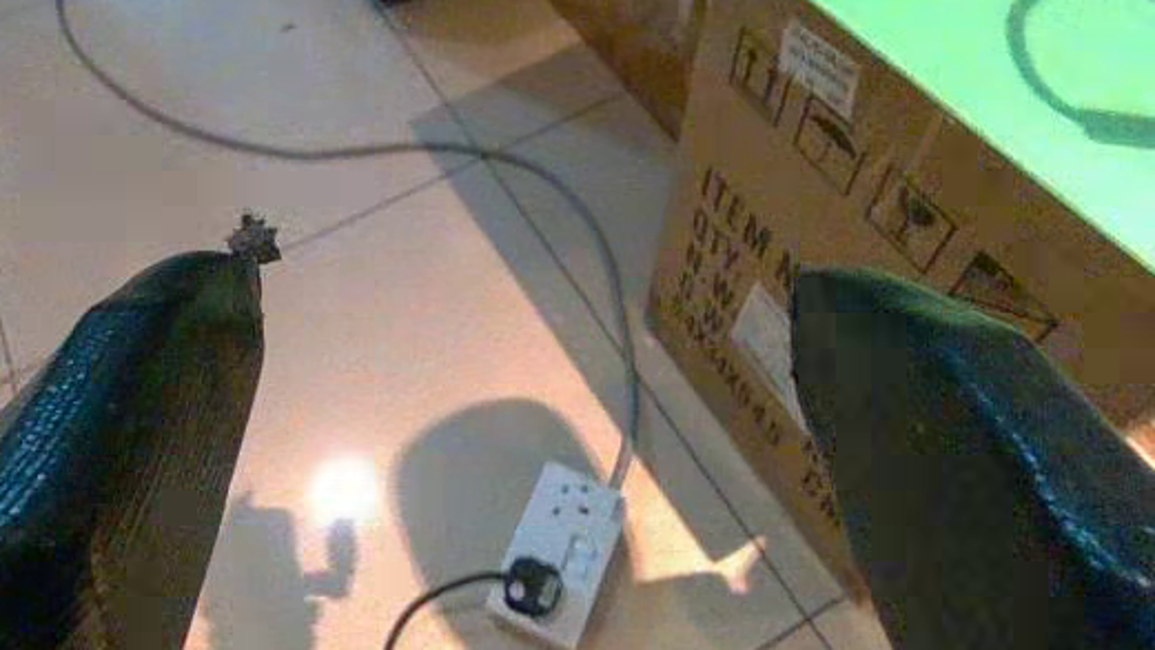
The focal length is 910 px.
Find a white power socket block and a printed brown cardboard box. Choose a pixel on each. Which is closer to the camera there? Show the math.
White power socket block: pixel (570, 526), depth: about 73.2 cm
Printed brown cardboard box: pixel (816, 156), depth: about 51.7 cm
Compare the depths: 51.7 < 73.2
Closer: printed brown cardboard box
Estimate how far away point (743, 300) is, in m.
0.68
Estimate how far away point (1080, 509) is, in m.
0.06
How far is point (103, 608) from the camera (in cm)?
6.3
